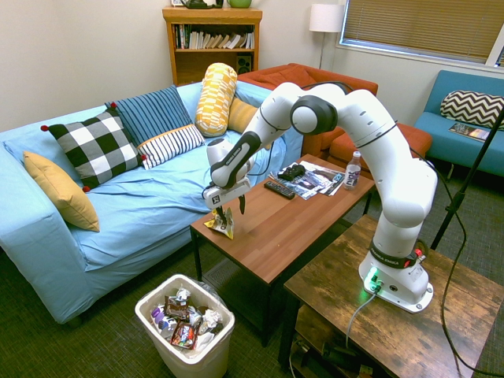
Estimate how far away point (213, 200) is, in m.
1.210
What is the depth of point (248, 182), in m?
1.265
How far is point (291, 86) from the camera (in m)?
0.863
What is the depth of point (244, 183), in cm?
126.4
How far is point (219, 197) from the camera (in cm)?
121.9
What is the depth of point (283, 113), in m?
0.879
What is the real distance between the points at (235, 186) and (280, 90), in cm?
48.3
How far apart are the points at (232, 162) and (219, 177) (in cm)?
7.7
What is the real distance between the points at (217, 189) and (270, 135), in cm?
36.3
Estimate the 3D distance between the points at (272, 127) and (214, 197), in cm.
41.5
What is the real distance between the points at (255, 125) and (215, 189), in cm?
36.0
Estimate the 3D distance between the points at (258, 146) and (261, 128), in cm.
5.5
